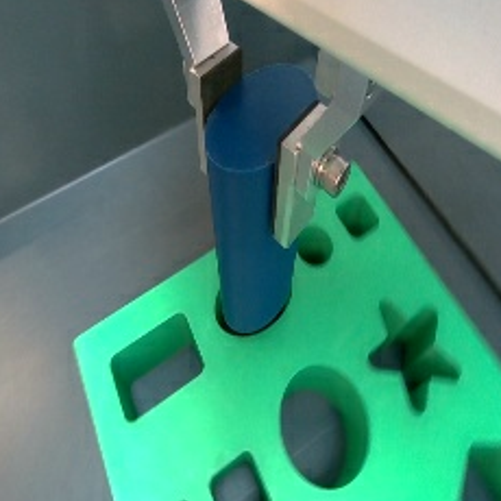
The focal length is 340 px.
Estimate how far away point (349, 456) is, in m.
0.228
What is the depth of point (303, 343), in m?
0.220
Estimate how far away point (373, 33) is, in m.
0.068
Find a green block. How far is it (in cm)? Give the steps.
Location: (414, 419)
Edge pixels: (77, 352), (491, 352)
Size in pixels = 491 - 77 = 414 px
Real size: about 26.6 cm
Depth = focal length * real size / size in pixels = 340 * 26.6 / 414 = 21.8 cm
